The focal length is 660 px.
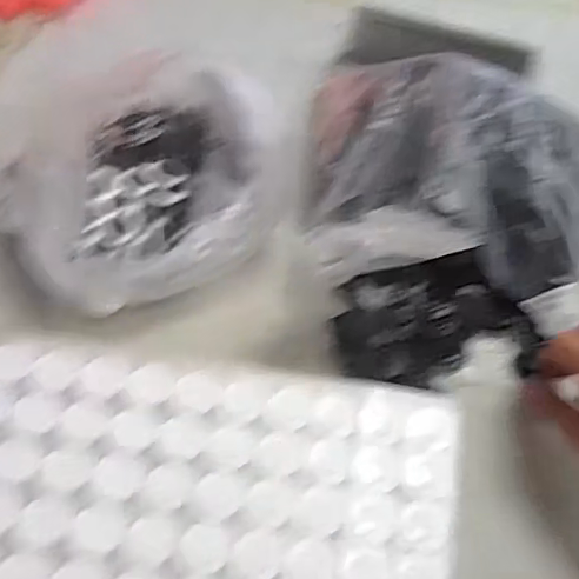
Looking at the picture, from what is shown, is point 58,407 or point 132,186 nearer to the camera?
point 58,407

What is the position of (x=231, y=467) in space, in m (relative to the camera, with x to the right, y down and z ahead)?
(-0.032, 0.103, 0.383)

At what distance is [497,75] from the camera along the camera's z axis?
1.631 feet

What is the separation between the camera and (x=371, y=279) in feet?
1.535

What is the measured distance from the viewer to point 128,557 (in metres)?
0.357

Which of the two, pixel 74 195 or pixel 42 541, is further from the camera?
pixel 74 195

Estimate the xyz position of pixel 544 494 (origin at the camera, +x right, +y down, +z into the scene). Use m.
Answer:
(0.167, 0.134, 0.411)

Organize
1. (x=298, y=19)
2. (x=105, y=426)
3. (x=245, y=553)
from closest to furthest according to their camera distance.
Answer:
1. (x=245, y=553)
2. (x=105, y=426)
3. (x=298, y=19)

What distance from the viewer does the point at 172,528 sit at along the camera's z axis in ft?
1.198

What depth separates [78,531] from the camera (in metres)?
0.364

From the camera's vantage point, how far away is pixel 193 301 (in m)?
0.487

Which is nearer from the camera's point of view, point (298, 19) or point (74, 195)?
point (74, 195)

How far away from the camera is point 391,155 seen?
47.8 cm

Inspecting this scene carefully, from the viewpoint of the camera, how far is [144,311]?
48.7 cm

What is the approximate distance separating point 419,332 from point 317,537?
0.168m

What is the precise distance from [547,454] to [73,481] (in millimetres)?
298

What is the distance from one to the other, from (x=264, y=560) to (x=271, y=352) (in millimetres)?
149

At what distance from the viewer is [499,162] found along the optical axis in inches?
18.27

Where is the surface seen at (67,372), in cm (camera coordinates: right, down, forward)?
(-13.5, 5.2, 42.4)

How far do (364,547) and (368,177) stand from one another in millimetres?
256

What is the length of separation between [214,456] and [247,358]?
0.090m

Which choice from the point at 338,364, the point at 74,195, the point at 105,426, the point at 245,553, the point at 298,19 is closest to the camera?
the point at 245,553

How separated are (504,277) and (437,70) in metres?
0.169
